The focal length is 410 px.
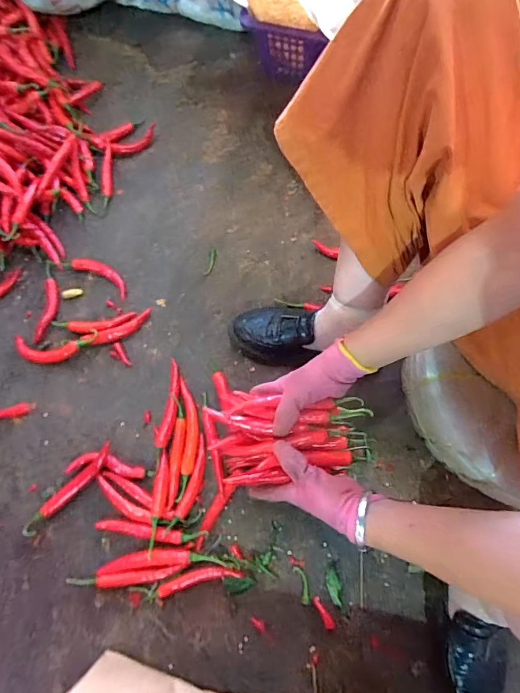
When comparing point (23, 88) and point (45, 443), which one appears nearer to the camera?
point (45, 443)

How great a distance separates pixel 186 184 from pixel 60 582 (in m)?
0.711

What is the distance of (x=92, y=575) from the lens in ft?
1.886

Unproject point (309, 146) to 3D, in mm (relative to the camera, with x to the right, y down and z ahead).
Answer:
(54, -219, 452)

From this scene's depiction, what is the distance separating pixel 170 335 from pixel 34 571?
0.404m

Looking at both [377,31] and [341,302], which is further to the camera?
[341,302]

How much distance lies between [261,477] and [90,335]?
0.392m

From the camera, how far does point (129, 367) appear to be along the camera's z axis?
692 millimetres

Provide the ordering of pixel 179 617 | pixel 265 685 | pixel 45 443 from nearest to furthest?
pixel 265 685
pixel 179 617
pixel 45 443

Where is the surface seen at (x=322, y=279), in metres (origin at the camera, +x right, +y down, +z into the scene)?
(0.111, -0.119, 0.729)

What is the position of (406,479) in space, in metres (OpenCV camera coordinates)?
(0.221, 0.200, 0.609)

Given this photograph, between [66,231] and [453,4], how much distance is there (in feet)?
2.292

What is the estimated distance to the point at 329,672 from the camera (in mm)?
530

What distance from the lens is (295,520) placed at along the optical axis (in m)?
0.594

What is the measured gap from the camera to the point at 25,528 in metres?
0.603

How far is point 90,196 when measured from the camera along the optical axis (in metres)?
0.806

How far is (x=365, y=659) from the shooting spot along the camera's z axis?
1.779 ft

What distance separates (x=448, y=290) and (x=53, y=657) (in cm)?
67.7

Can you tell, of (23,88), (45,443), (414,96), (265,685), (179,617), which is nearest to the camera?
(414,96)

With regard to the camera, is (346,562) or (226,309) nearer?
(346,562)

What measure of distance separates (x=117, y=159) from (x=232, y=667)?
892 mm

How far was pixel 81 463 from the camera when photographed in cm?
61.8

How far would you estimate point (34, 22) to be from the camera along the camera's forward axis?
2.942ft
